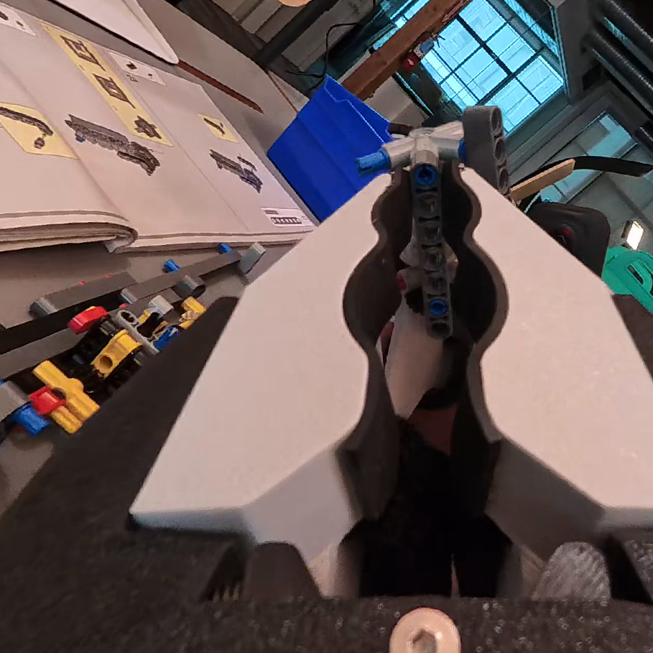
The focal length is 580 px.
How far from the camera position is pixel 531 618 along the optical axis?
53 mm

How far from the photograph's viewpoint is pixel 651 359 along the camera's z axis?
78mm

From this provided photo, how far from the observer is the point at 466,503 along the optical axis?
0.150 metres

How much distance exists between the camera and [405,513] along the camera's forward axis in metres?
0.158

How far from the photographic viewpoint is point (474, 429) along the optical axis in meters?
0.077

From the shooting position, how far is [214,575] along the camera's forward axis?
0.066m

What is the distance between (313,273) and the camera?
0.337 ft

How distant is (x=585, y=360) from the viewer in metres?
0.079

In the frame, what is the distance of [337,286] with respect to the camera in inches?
3.89
